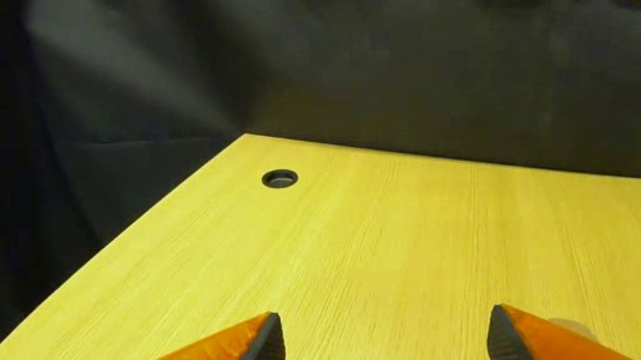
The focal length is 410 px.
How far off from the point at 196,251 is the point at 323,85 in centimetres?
33.2

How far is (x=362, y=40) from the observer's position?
20.99 inches

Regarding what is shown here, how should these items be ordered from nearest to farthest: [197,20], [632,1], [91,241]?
[632,1] → [197,20] → [91,241]

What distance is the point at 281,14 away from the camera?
535 millimetres

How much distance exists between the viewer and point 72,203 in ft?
2.698

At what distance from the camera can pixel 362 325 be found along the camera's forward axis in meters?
0.349

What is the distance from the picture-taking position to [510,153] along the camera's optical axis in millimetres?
587

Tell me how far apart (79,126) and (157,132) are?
20.7cm

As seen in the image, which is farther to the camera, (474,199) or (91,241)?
(91,241)

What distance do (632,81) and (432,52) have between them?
326 mm

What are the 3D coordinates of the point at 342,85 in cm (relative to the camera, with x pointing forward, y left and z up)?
(58.5, -3.1, 16.2)

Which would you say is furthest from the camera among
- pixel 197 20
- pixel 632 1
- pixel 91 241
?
pixel 91 241

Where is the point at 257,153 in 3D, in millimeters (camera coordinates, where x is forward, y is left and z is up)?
(648, 104, 47)

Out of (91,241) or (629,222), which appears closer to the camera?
(629,222)

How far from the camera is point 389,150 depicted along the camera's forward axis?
63.9 cm

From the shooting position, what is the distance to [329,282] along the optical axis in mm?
402

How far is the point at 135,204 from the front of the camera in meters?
0.823

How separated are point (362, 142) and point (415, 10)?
0.837 ft

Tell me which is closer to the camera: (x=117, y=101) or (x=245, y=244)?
(x=245, y=244)

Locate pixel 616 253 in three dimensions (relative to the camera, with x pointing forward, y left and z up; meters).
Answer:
(0.398, -0.368, -0.118)

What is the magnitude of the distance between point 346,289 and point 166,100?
0.489 m

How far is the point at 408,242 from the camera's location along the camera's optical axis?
45.5 centimetres

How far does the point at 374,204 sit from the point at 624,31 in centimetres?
46.6
